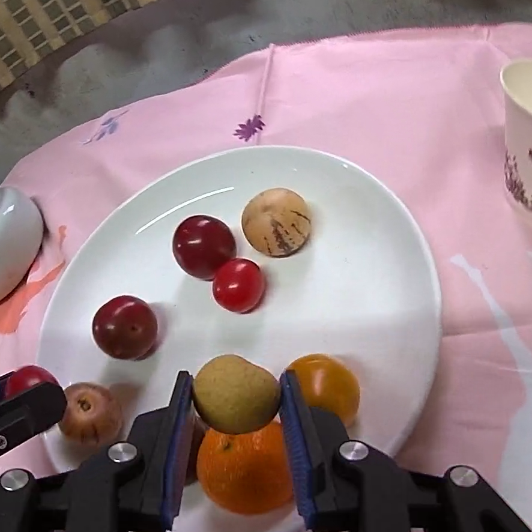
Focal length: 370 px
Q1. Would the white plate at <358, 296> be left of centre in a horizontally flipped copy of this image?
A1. Yes

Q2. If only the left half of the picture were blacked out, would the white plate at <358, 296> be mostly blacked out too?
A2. No

